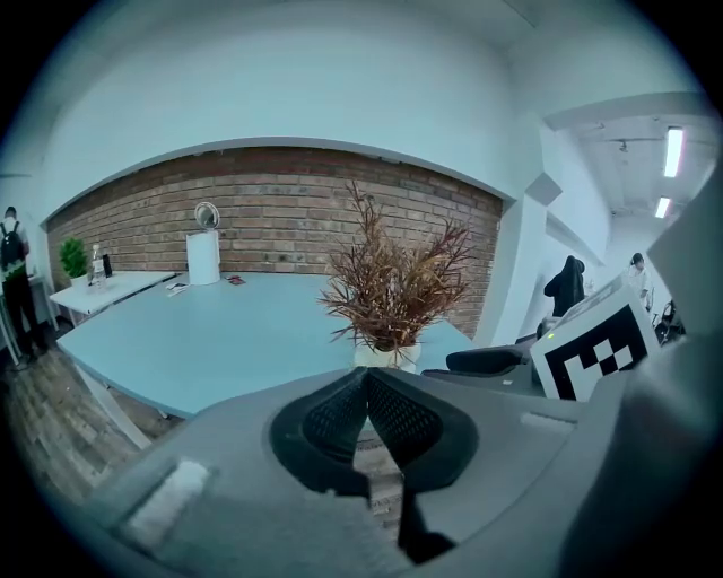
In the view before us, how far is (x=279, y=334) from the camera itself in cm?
35.6

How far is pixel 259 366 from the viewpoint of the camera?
0.26m

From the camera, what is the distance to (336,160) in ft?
2.46

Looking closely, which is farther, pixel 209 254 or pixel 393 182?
pixel 393 182

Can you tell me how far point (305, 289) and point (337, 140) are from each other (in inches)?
26.42

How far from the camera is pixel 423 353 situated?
0.34 m

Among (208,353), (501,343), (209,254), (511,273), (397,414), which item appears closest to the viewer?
(397,414)

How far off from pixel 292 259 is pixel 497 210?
1448 mm

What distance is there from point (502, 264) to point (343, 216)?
1169mm

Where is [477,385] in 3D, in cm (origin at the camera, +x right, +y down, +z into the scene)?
(8.9, 7.7, 10.6)

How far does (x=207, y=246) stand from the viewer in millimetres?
560

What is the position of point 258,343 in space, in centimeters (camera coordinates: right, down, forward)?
(-21.6, 11.9, 31.2)

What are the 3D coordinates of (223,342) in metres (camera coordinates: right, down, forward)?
(-0.293, 0.118, 0.290)

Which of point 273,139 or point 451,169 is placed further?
point 451,169

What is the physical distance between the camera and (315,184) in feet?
2.52

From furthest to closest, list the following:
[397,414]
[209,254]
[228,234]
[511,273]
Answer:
[511,273], [228,234], [209,254], [397,414]

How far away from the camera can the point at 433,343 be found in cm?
38.0

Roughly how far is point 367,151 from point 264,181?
533 millimetres

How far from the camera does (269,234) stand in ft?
2.59

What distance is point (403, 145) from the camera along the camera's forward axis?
66.8cm

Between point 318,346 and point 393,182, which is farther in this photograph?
point 393,182

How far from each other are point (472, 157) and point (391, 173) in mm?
500

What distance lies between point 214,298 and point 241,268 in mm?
391
